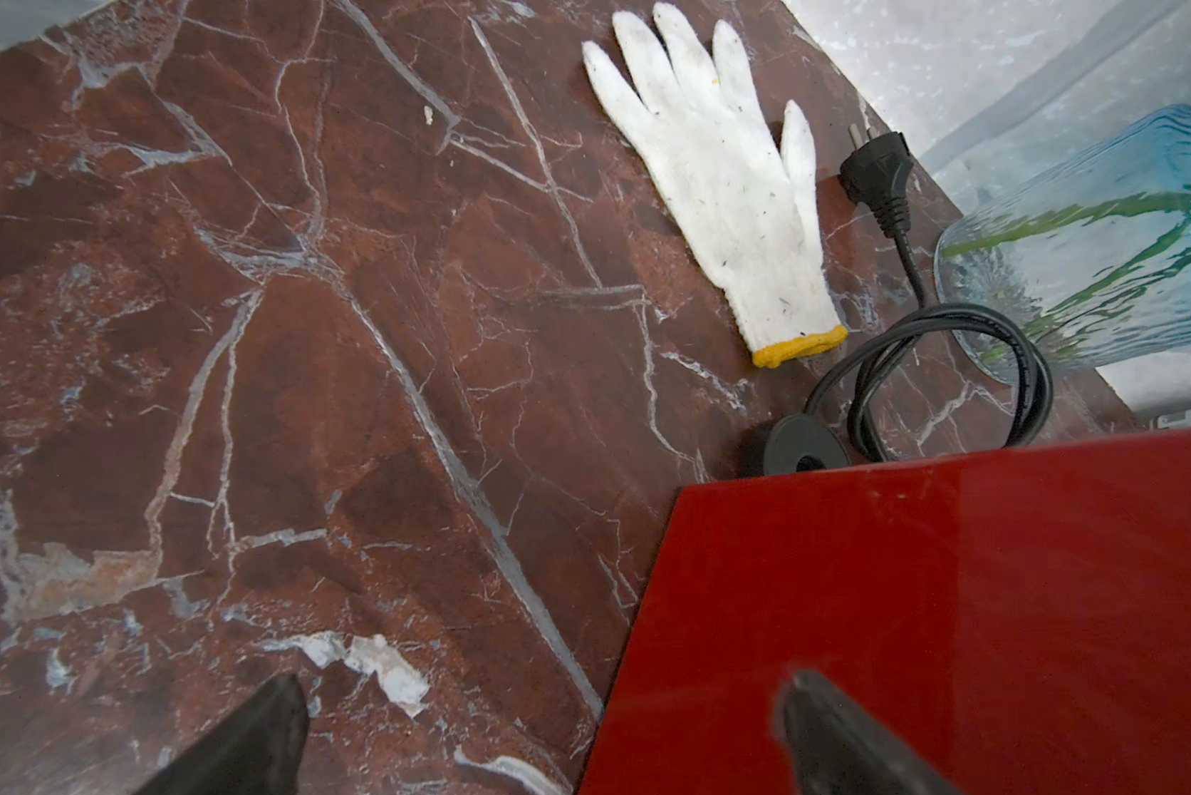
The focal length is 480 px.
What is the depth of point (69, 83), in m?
0.17
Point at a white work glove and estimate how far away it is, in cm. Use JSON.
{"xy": [739, 194], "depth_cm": 26.8}
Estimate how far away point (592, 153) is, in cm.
24.8
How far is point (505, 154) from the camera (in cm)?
22.7
